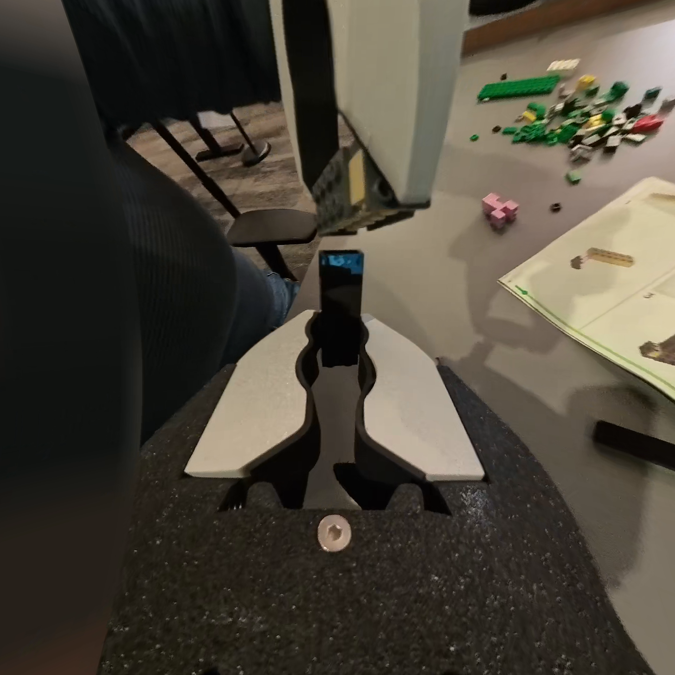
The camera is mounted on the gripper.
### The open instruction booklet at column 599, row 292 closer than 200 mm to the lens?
No.

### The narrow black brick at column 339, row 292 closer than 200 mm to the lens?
Yes.

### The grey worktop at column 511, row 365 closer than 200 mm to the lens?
No.

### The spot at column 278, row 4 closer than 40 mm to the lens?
No.

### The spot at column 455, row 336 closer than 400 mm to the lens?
Yes.

